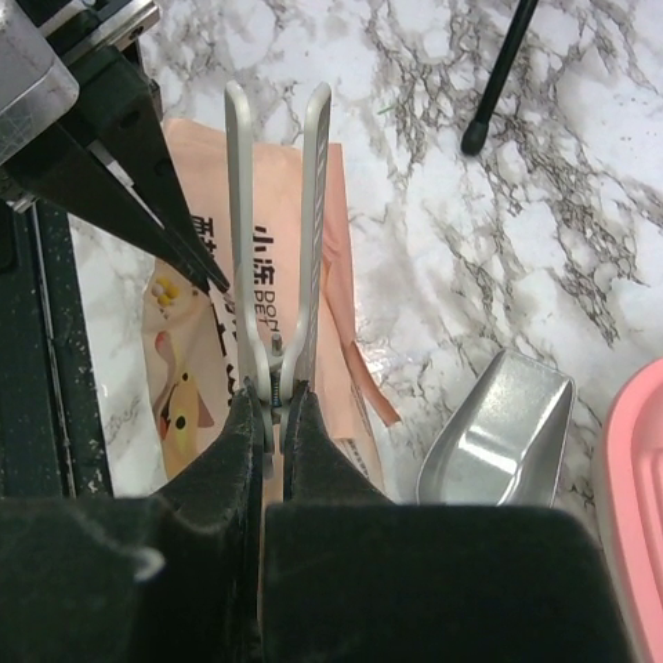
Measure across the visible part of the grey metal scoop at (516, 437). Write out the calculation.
Real size ≈ 7.5 cm
Edges: (448, 423), (564, 447)
Size in pixels = √((564 - 448)² + (447 - 423)²) = 118 px
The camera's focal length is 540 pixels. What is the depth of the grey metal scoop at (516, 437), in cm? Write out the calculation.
Distance = focal length × real size / size in pixels = 540 × 7.5 / 118 = 34.3 cm
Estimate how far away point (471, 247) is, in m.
0.422
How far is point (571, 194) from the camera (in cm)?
42.8
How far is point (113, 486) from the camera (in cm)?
39.0
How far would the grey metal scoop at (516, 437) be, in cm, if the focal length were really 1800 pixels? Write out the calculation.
Distance = focal length × real size / size in pixels = 1800 × 7.5 / 118 = 114.4 cm
